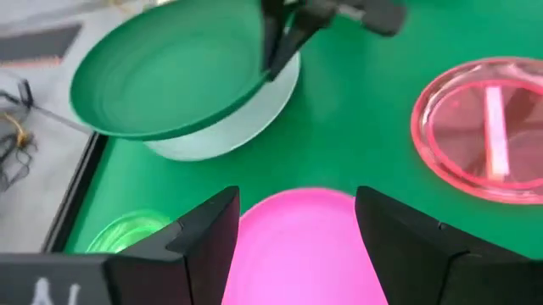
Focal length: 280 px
The pale blue plate located at (254,114) sits on which side of the fingers, left or right? Reply in plain English. Left, I think.
Estimate the camera's range to the pale blue plate located at (254,114). I need it in m. Reply in plain English. 0.338 m, roughly.
